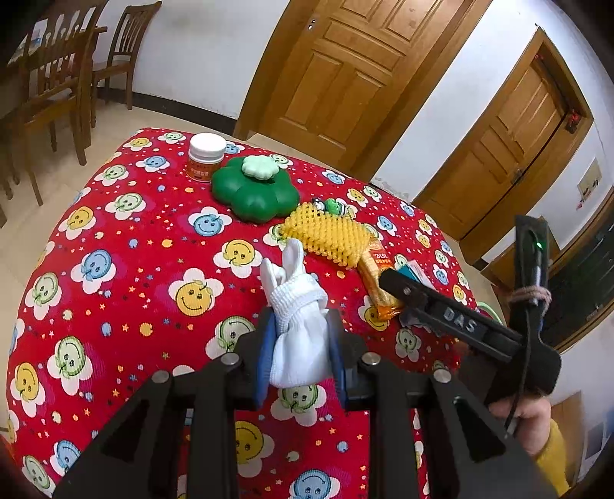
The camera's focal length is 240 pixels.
Question: Is the red smiley-flower tablecloth located at column 133, row 269 further away from the camera than the green flower-shaped box located at column 253, row 191? Write 1 for yes and 0 for no.
Answer: 0

Question: From this vantage point, how far off is the white-lidded orange jar located at column 207, row 156, in cm? Digits only.
Answer: 20.9

Question: What is the distance between the camera and point column 354, row 428, in cm? Digits only.
Answer: 13.4

Question: camera to point column 329, row 280 distance pls
(in cm) Digits only.
Answer: 21.6

